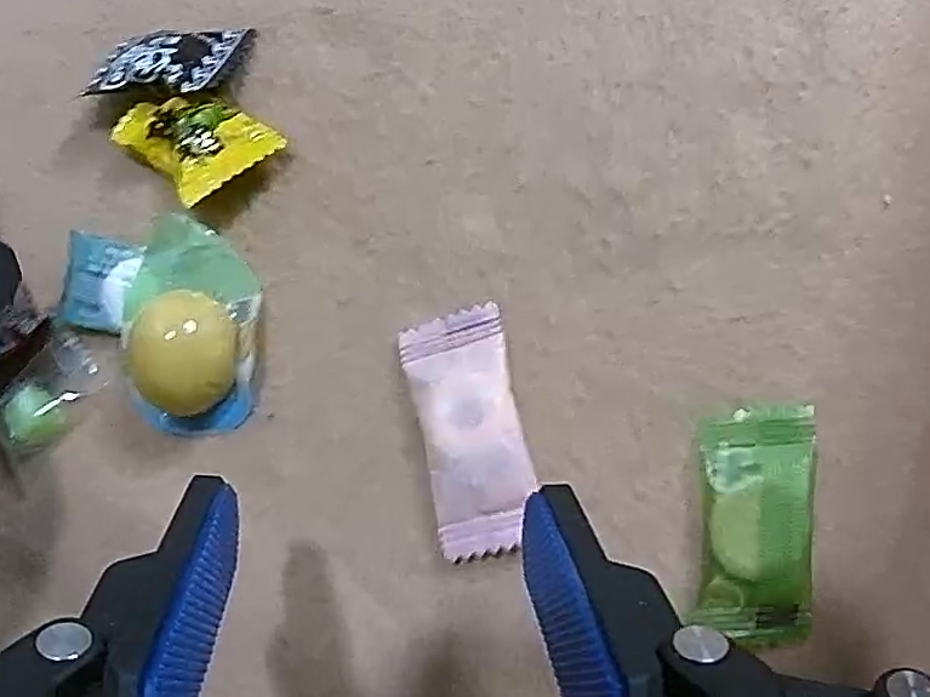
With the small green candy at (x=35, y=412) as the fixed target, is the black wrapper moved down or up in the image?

down

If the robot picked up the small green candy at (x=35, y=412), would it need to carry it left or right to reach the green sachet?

right

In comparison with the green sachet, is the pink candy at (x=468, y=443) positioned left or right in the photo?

left

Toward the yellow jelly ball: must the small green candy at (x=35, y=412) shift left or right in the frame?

right

